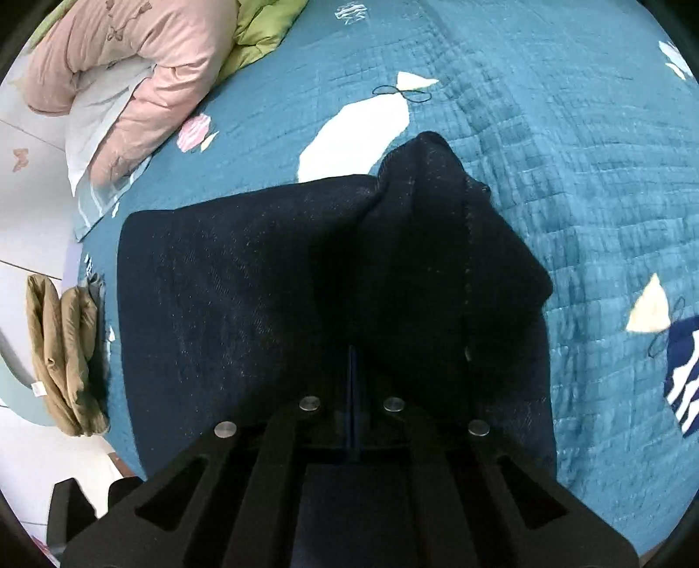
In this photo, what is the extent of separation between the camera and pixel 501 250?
0.384 ft

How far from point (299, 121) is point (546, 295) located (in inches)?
9.44

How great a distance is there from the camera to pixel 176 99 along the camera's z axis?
9.79 inches

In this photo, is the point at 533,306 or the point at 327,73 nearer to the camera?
the point at 533,306

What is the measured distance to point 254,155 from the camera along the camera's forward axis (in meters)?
0.234

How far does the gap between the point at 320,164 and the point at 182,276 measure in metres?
0.131

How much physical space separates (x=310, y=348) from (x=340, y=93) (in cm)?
22.0

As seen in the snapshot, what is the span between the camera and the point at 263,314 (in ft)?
0.463

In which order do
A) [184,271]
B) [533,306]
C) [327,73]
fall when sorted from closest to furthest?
1. [533,306]
2. [184,271]
3. [327,73]

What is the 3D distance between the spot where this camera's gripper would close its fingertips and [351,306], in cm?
2.5

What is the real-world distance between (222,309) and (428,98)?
0.213 metres

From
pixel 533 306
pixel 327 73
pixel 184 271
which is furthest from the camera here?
pixel 327 73

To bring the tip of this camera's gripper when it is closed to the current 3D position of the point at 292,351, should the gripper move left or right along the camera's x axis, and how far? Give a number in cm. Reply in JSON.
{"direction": "left", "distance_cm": 2.9}

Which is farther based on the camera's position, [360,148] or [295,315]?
[360,148]

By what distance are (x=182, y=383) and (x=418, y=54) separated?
33.1 cm

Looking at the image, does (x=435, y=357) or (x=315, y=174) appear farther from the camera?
(x=315, y=174)

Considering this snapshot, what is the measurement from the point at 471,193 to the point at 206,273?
0.158m

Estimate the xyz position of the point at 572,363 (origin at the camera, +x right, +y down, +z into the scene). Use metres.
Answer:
(0.121, 0.044, 0.104)

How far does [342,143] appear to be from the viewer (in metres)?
0.196

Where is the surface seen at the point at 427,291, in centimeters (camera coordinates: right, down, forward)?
(3.8, 0.5, 12.6)

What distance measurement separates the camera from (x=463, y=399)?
0.361ft

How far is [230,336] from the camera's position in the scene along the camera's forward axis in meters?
0.142

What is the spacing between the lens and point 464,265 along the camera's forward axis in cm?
12.1

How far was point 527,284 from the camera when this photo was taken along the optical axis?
0.367 ft

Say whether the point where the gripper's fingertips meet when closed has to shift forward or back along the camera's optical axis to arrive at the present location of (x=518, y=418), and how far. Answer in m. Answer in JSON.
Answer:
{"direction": "back", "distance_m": 0.033}

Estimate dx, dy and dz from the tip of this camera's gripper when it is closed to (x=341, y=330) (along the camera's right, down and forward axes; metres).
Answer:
(-0.004, -0.012, 0.005)

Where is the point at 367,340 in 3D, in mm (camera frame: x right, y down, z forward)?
(10, 29, 130)
